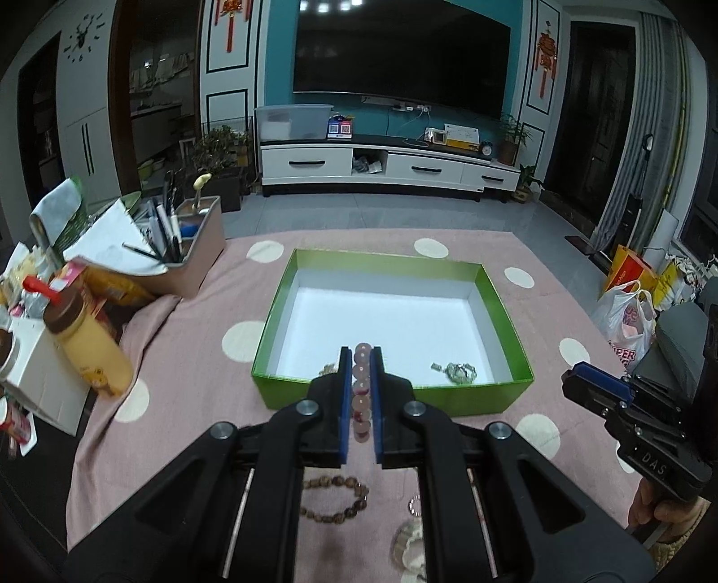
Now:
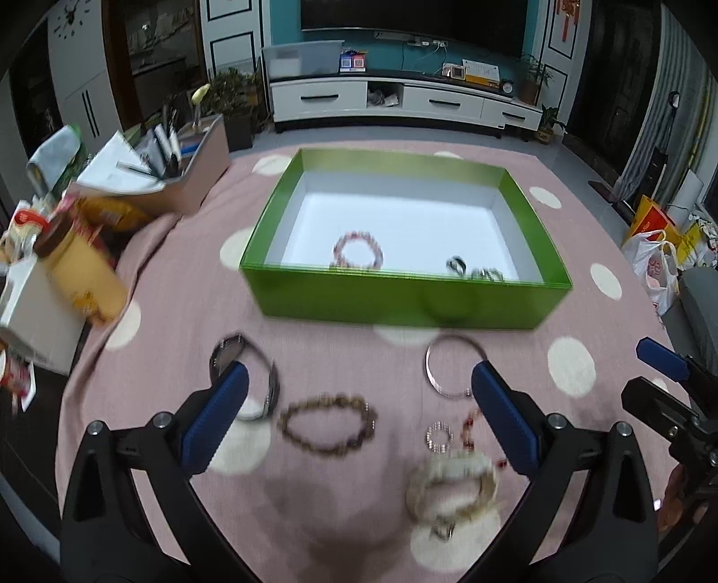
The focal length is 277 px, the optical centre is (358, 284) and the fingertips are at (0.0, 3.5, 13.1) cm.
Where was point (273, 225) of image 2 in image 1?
[275, 329]
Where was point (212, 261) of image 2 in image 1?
[215, 349]
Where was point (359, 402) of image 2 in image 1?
[352, 481]
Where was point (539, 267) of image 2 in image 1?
[508, 361]
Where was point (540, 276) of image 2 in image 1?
[508, 369]
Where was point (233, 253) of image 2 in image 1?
[235, 344]
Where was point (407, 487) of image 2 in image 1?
[394, 544]
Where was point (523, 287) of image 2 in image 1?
[490, 386]
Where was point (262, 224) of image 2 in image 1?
[267, 333]
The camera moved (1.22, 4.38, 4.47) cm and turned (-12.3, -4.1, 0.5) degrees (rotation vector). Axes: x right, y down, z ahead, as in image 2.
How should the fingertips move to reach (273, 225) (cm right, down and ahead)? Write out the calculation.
In image 1: (275, 329)
Lens distortion: too large to triangulate
Estimated depth ≈ 25.8 cm
Right of the camera ≈ -8.3 cm
Down from the camera ≈ -5.7 cm
Offset = (right, down, depth) − fingertips = (-8.3, -5.7, 25.8) − (0.0, 3.5, 13.1) = (-8.3, -9.2, 12.7) cm
Between the fingers? no
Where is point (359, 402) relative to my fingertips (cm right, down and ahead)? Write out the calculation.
In image 1: (352, 481)
Lens distortion: too large to triangulate
Estimated depth ≈ 19.6 cm
Right of the camera ≈ 0.0 cm
Down from the camera ≈ 8.9 cm
Offset = (right, down, depth) − fingertips = (0.0, 8.9, 19.6) − (0.0, 3.5, 13.1) = (0.0, 5.4, 6.5) cm
Between the fingers? no
